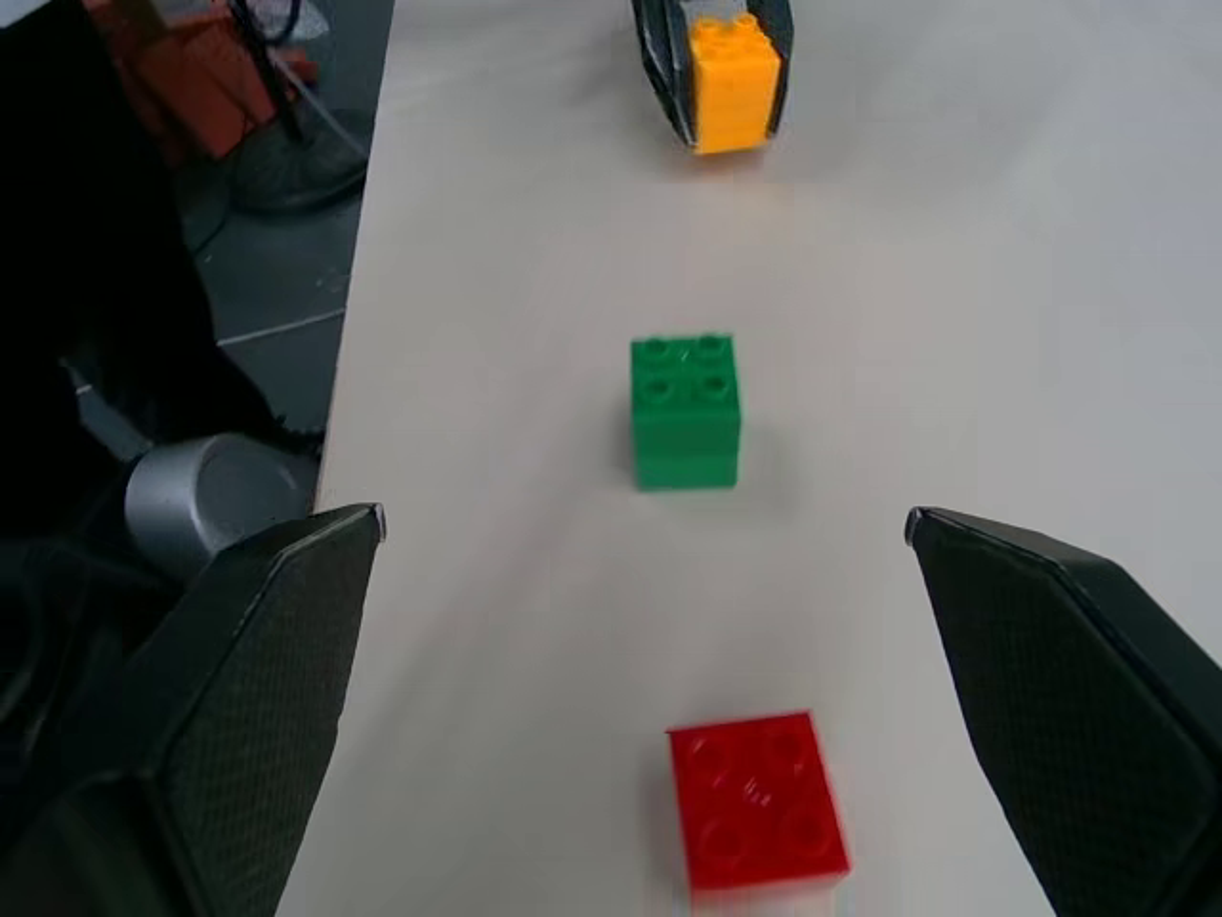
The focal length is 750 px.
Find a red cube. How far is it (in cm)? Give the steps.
Position in the image: (757, 810)
Opposite edges: (681, 813), (829, 793)
Size in pixels = √((829 - 681)² + (813 - 793)²) = 149 px
Physical size ≈ 2.8 cm
Distance = focal length · physical size / size in pixels = 750 · 2.8 / 149 = 14.1 cm
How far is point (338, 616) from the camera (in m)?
0.087
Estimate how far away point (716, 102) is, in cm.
28.9
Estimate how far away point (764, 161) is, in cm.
32.5
